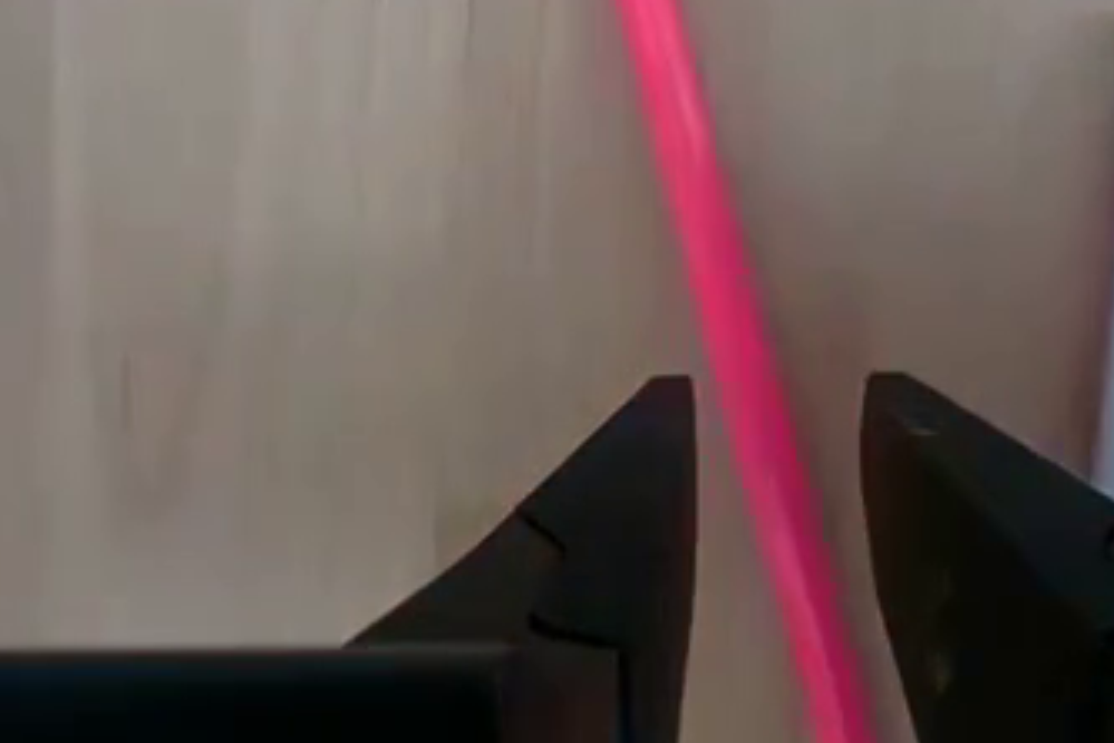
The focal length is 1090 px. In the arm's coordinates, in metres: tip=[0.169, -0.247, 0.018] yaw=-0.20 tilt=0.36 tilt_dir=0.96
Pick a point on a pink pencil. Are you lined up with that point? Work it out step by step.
Pink pencil: pixel (740, 356)
Spot straight below the gripper: (727, 400)
Gap right in the image ≈ 0.002 m
Gap up in the image ≈ 0.005 m
Image right, in the arm's axes = (cos(yaw), sin(yaw)) = (cos(-0.20), sin(-0.20)) = (0.980, -0.199)
Image up, in the arm's axes = (-sin(yaw), cos(yaw)) = (0.199, 0.980)
Move = gap right * image right + gap up * image up = 0.002 * (0.980, -0.199) + 0.005 * (0.199, 0.980) = (0.003, 0.005) m
New position = tip + move = (0.169, -0.247) + (0.003, 0.005) = (0.172, -0.242) m
Distance to move = sqrt(0.003^2 + 0.005^2) = 0.006 m
Lined up (within 0.02 m)? 0.006 < 0.02, so yes
